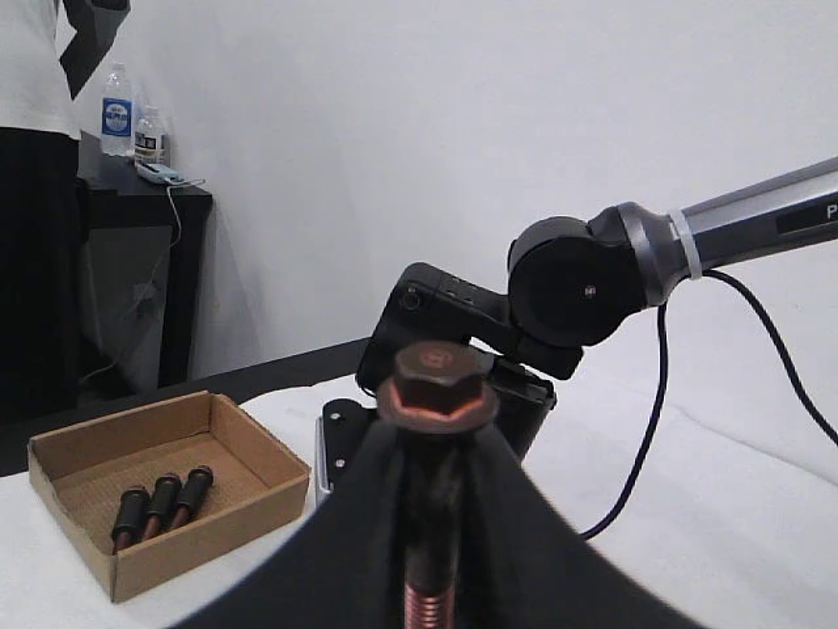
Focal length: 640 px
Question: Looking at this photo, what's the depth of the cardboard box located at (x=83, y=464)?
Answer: The camera is 52.6 cm from the cardboard box located at (x=83, y=464).

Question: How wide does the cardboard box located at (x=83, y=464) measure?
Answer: About 16.6 cm, judging by the image.

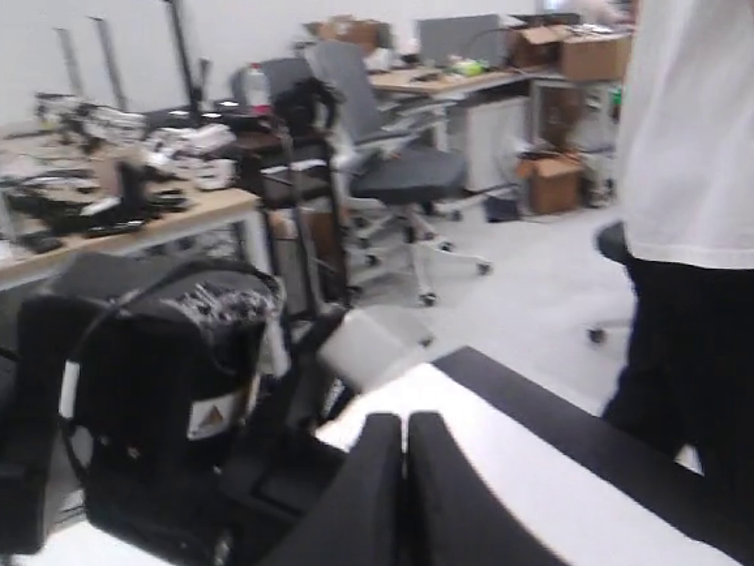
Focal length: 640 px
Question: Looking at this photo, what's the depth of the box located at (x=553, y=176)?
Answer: The camera is 318.6 cm from the box located at (x=553, y=176).

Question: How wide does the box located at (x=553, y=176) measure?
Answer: About 24.9 cm, judging by the image.

